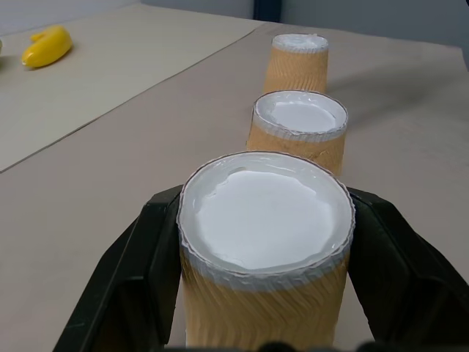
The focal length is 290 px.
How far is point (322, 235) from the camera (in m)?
0.076
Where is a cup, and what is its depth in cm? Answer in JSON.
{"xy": [266, 219], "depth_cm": 8.2}
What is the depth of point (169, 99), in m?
0.353
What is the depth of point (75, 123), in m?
0.304
